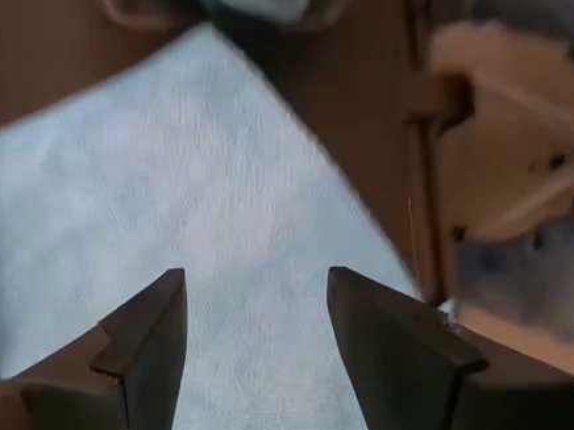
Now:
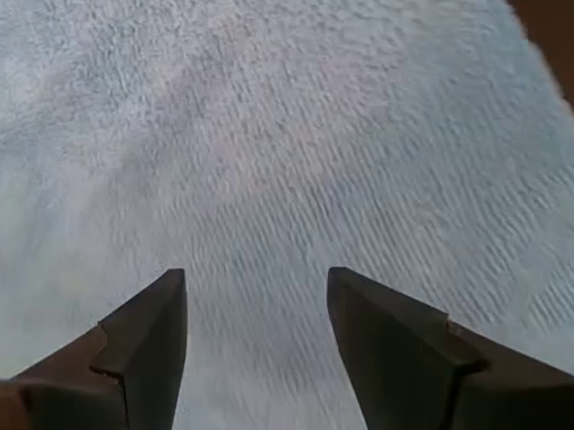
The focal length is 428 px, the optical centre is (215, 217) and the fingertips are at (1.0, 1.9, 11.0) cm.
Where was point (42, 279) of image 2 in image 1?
[84, 321]
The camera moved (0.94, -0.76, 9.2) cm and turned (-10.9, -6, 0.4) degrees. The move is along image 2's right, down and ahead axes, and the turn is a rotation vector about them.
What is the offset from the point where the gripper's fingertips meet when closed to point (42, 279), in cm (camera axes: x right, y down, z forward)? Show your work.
Same point in image 1: (84, 321)
Lens distortion: small
Without the rotation = (84, 321) rotated by (10.9, 6, -0.4) degrees = (135, 237)
Parallax in x = 135 - 42 = 93 px
Pixels from centre = 135 - 215 = -80 px
Depth = (focal length × move right - pixels from centre × move ahead) / parallax = (428 × 0.94 - (-80) × 9.2) / 93 = (402.32 - (-736)) / 93 = 1138.32 / 93 = 12.2 cm
Right of the camera = (x - centre x) × depth / focal length = (42 - 215) × 12.2 / 428 = -4.9 cm
Down from the camera = (y - centre y) × depth / focal length = (279 - 217) × 12.2 / 428 = 1.8 cm
From the fingertips = (right, down, depth) - fingertips = (-4.9, 1.8, 12.2) - (1.0, 1.9, 11.0) = (-5.9, -0.1, 1.2) cm
If I closed now, would that point be between the fingertips? no
